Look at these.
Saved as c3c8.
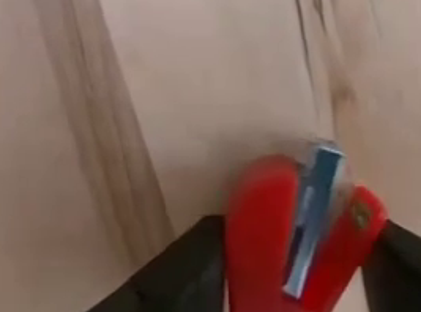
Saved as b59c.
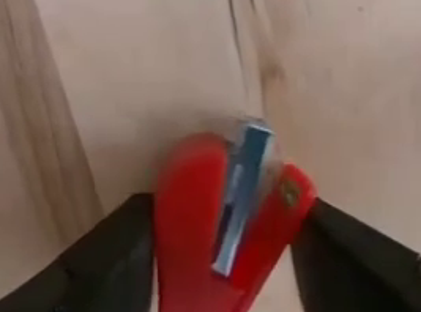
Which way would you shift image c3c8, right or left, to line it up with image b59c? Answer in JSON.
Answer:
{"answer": "left"}
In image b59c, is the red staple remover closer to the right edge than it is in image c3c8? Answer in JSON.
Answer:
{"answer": "no"}
